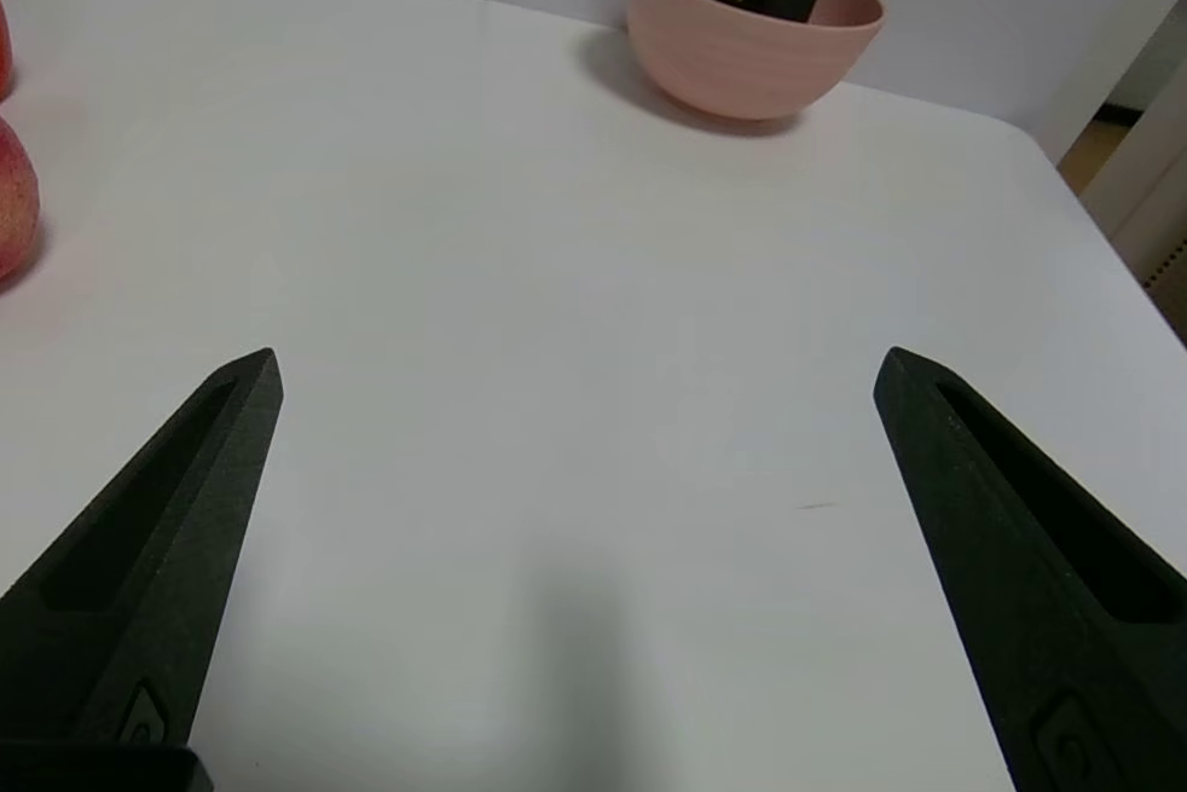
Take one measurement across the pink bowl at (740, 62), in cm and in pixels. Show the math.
Real size ≈ 12.5 cm
Edge pixels: (631, 41), (864, 47)
Apparent size = √((864 − 631)² + (47 − 41)²) = 233 px
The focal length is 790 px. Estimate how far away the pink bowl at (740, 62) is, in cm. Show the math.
Depth = focal length × real size ÷ apparent size = 790 × 12.5 ÷ 233 = 42.4 cm
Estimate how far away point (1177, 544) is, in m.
0.277
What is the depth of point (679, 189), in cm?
40.0
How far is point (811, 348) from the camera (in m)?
0.325
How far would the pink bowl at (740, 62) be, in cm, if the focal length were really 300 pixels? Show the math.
Depth = focal length × real size ÷ apparent size = 300 × 12.5 ÷ 233 = 16.1 cm
